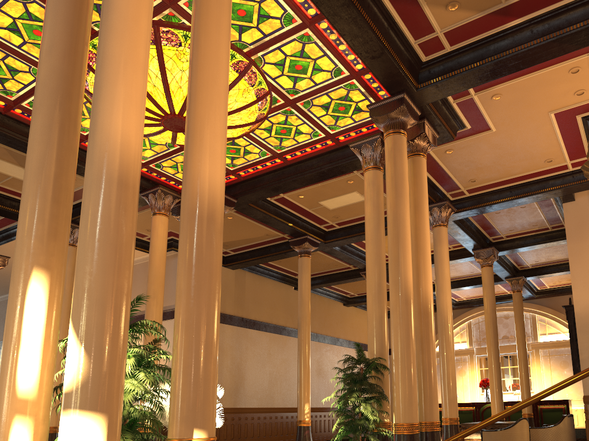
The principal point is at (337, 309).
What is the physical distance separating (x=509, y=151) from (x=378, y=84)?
3.61 meters

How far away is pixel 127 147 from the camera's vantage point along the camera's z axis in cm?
339

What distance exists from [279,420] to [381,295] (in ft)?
35.4

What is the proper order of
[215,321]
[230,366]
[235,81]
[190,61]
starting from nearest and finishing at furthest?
[215,321] < [190,61] < [235,81] < [230,366]

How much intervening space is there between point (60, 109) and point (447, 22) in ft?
16.9

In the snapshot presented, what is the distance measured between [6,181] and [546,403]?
18.4 m

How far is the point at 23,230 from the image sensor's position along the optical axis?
368 cm

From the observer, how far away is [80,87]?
4.09 m

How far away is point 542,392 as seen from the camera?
4.37 m

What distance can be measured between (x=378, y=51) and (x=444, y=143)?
9.18 ft

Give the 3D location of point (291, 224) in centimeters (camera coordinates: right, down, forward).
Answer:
(-113, -224, 1312)

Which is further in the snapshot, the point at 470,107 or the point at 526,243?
the point at 526,243

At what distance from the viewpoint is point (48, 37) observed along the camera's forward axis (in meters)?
4.01

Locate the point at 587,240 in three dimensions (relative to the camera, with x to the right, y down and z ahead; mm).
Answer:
(5858, -1605, 11591)

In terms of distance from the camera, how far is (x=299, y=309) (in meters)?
13.6

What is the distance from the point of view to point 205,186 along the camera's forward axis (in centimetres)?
403

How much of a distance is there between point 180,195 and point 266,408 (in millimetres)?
8852

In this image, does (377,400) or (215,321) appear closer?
(215,321)

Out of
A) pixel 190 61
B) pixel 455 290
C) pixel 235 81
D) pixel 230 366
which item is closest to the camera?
pixel 190 61

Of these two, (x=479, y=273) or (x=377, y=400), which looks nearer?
(x=377, y=400)

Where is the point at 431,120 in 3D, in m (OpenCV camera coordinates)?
(1.60, -3.20, 8.46)

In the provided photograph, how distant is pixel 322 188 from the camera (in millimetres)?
11581

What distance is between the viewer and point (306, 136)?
9375 mm
